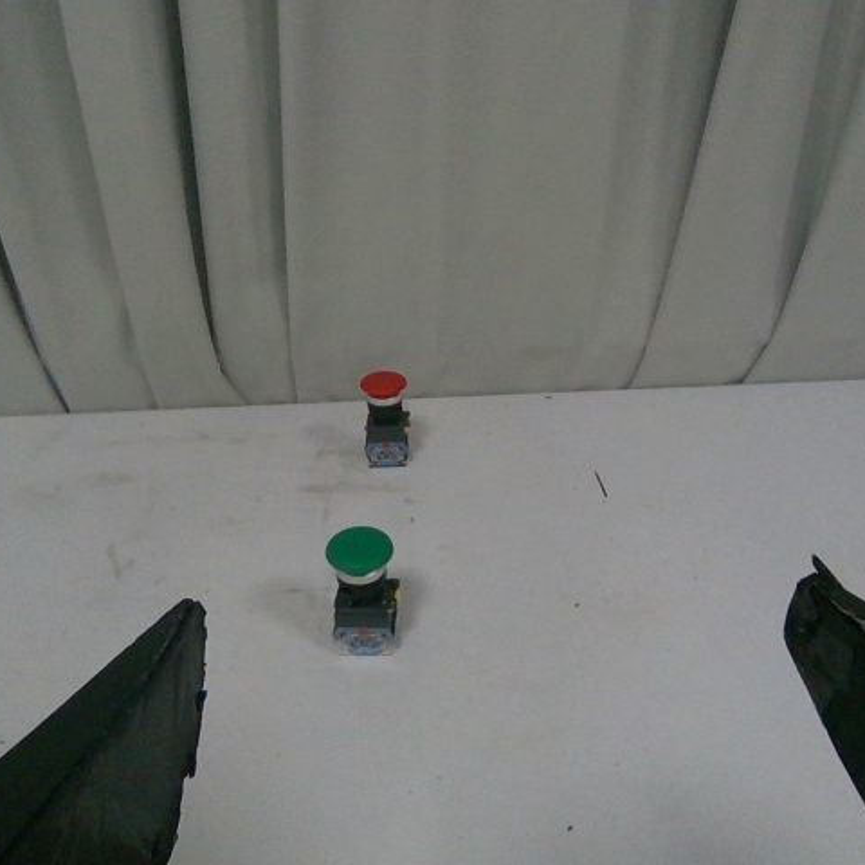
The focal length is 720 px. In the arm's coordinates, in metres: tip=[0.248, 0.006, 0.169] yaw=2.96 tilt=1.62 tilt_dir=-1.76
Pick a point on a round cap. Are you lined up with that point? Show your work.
Round cap: pixel (361, 550)
Where the gripper would land if lowered vertically: below the image
Gap right in the image ≈ -0.042 m
Gap up in the image ≈ 0.250 m
Image right, in the arm's axes = (cos(yaw), sin(yaw)) = (cos(2.96), sin(2.96)) = (-0.984, 0.181)
Image up, in the arm's axes = (-sin(yaw), cos(yaw)) = (-0.181, -0.984)
Move = gap right × image right + gap up × image up = -0.042 × (-0.984, 0.181) + 0.250 × (-0.181, -0.984) = (-0.004, -0.254) m
Goal = tip + move = (0.248, 0.006) + (-0.004, -0.254) = (0.244, -0.248) m
Length of the move = √((-0.004)² + (-0.254)²) = 0.254 m
Lined up (within 0.02 m)? 0.254 ≥ 0.02, so no
